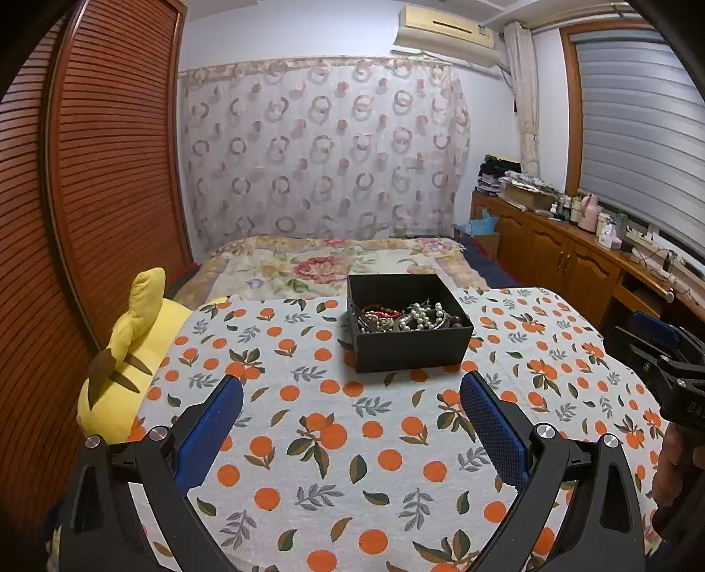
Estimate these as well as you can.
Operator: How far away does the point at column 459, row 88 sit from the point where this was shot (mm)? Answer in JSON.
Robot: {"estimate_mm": 1610}
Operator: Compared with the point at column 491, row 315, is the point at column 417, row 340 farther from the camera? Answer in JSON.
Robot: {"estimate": false}
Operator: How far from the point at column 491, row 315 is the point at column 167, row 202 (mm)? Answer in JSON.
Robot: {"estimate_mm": 1229}
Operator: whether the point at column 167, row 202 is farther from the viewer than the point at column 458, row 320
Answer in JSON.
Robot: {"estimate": true}
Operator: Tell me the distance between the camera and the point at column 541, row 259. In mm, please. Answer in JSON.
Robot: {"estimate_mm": 1400}
